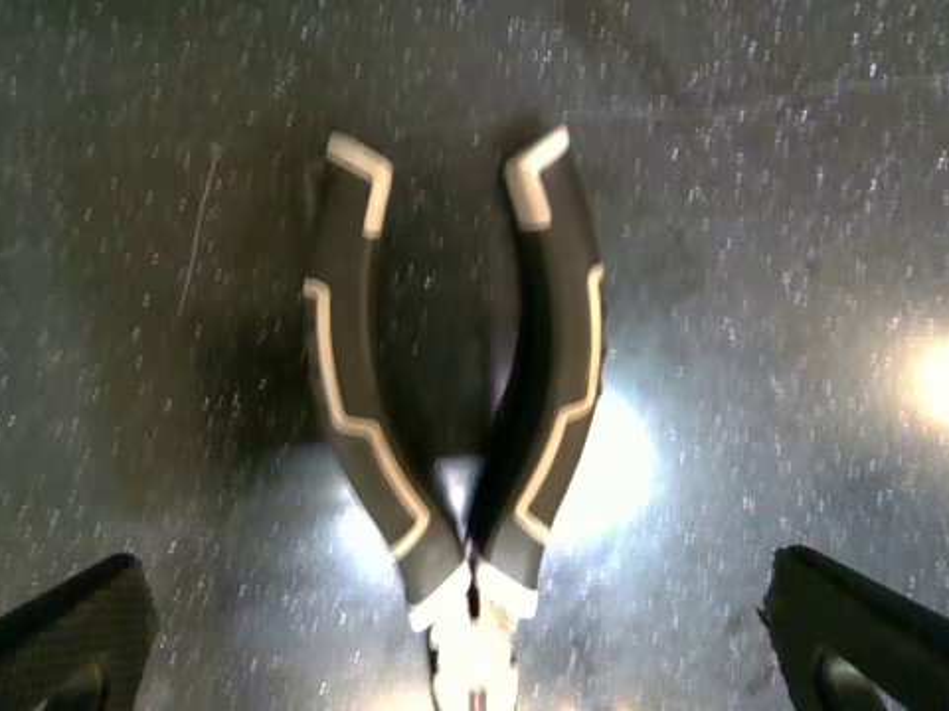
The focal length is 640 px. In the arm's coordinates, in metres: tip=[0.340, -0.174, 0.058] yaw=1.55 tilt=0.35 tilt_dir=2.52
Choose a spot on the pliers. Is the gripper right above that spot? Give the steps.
Pliers: pixel (487, 563)
Going straight down, the gripper lands at: (425, 513)
Offset right in the image ≈ 0.012 m
Offset up in the image ≈ -0.013 m
Image right, in the arm's axes = (cos(yaw), sin(yaw)) = (cos(1.55), sin(1.55)) = (0.021, 1.000)
Image up, in the arm's axes = (-sin(yaw), cos(yaw)) = (-1.000, 0.021)
Move = offset right × image right + offset up × image up = 0.012 × (0.021, 1.000) + (-0.013) × (-1.000, 0.021) = (0.013, 0.012) m
New position = tip + move = (0.340, -0.174) + (0.013, 0.012) = (0.353, -0.162) m
Distance to move = √(0.013² + 0.012²) = 0.018 m
Lined up (within 0.02 m)? 0.018 < 0.02, so yes
